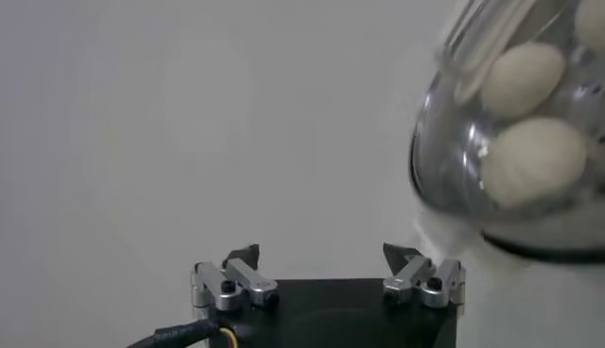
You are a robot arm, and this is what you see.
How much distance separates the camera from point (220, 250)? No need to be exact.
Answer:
65 cm
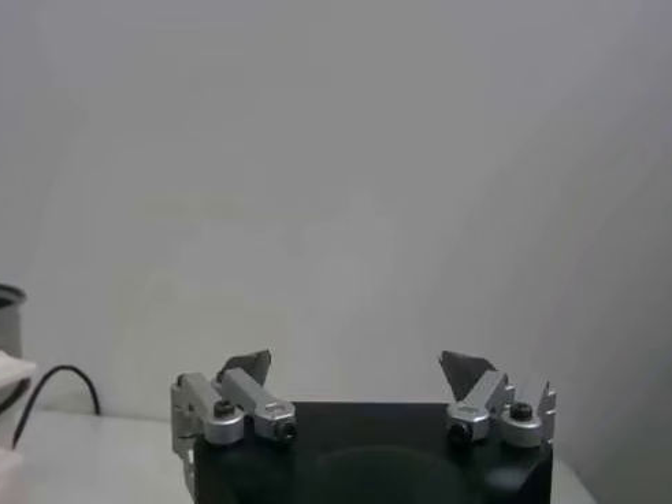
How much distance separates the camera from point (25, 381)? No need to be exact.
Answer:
33 cm
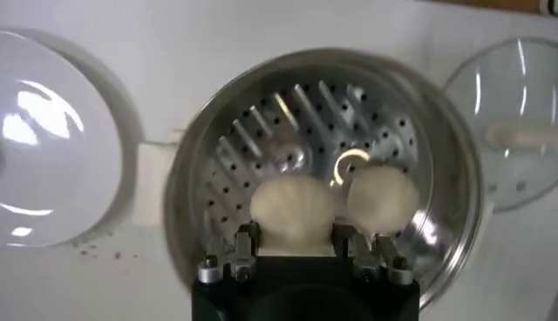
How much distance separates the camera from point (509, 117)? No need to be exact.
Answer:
48 cm
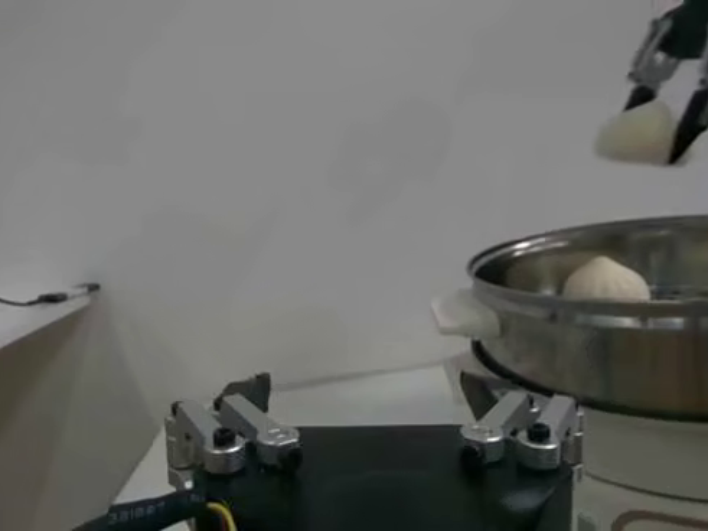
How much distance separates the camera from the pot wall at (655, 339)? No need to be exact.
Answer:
28 cm
